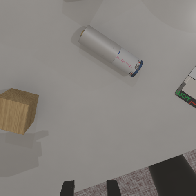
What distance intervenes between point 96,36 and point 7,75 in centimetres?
11.5

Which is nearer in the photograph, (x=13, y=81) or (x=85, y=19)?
(x=85, y=19)

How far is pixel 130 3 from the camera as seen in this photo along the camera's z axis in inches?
8.62

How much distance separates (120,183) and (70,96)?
38.14 inches

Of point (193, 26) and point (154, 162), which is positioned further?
point (154, 162)

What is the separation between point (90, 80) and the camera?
24.3 centimetres

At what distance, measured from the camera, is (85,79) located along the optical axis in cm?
24.3

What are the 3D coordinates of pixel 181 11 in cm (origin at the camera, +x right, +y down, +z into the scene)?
(8.8, -9.2, 22.0)

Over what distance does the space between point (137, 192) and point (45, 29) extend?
43.00 inches

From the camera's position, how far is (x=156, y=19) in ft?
0.73

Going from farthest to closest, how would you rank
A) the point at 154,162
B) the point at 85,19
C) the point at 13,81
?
the point at 154,162, the point at 13,81, the point at 85,19

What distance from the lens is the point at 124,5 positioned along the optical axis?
0.22 m

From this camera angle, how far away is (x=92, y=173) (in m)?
0.28

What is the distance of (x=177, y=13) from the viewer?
0.22 m

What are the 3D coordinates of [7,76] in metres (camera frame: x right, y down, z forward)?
(-0.105, -0.025, 0.243)

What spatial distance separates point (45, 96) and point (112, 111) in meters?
0.08

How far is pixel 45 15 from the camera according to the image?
22.3 cm
